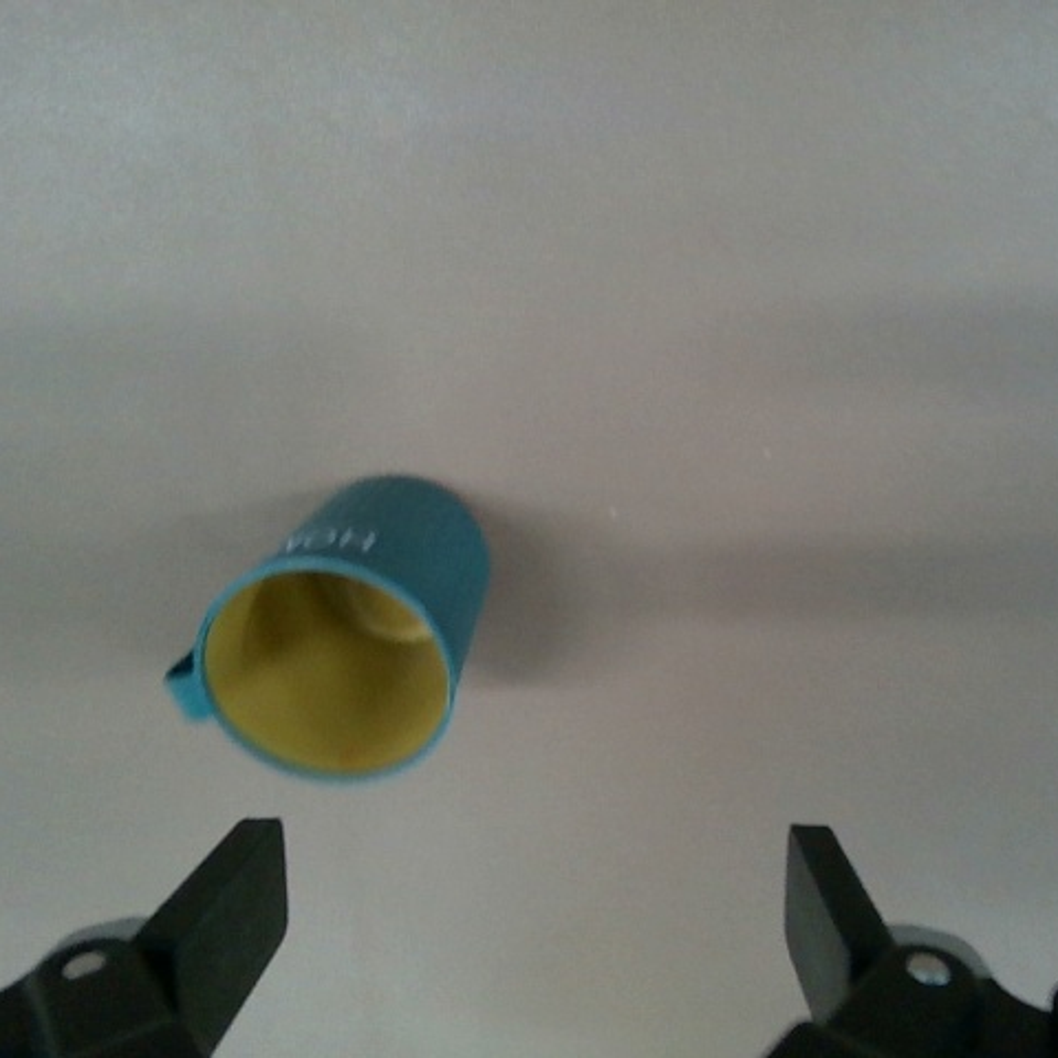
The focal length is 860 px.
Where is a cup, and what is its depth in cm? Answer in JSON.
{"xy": [327, 655], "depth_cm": 34.3}
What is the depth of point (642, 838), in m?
0.407
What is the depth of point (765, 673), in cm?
37.1
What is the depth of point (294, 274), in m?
0.316
